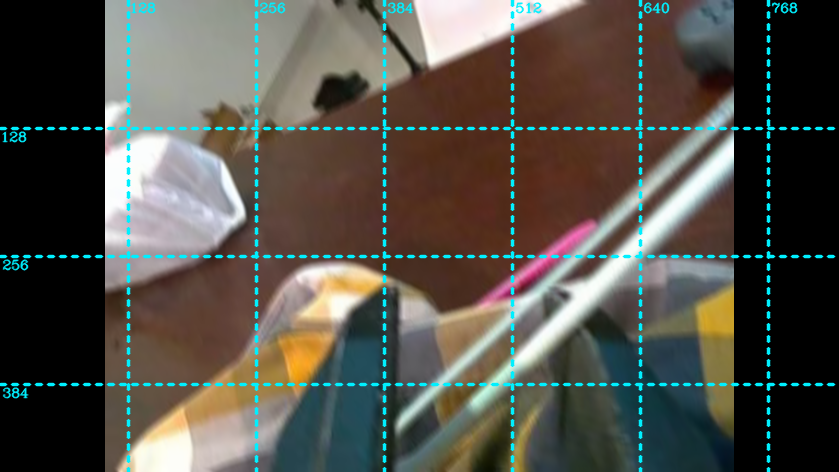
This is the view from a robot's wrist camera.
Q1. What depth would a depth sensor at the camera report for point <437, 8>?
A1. 113.1cm.

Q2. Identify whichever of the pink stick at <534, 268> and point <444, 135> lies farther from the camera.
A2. Point <444, 135>.

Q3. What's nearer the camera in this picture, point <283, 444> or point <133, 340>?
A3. Point <283, 444>.

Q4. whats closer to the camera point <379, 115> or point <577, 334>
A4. Point <577, 334>.

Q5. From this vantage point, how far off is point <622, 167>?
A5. 37.2cm.

